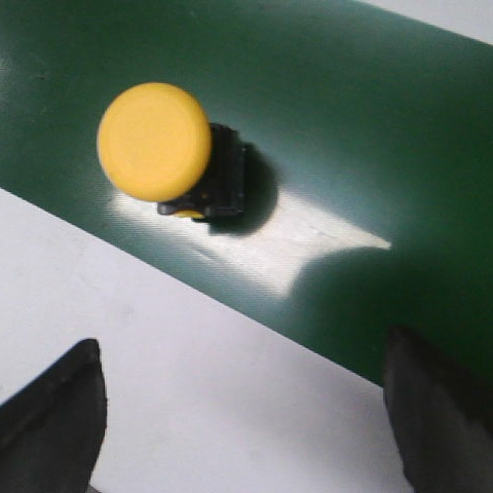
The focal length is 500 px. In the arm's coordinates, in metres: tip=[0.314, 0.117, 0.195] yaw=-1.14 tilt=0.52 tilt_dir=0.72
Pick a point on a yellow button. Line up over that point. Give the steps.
Yellow button: at (153, 133)
Spot straight below the gripper: (290, 340)
Gap right in the image ≈ -0.032 m
Gap up in the image ≈ 0.067 m
Image right, in the arm's axes = (cos(yaw), sin(yaw)) = (cos(-1.14), sin(-1.14)) = (0.418, -0.909)
Image up, in the arm's axes = (-sin(yaw), cos(yaw)) = (0.909, 0.418)
Move = gap right × image right + gap up × image up = -0.032 × (0.418, -0.909) + 0.067 × (0.909, 0.418) = (0.048, 0.057) m
New position = tip + move = (0.314, 0.117) + (0.048, 0.057) = (0.362, 0.174) m
Distance to move = √(0.048² + 0.057²) = 0.075 m
Lined up before moving (within 0.02 m)? 0.075 ≥ 0.02, so no
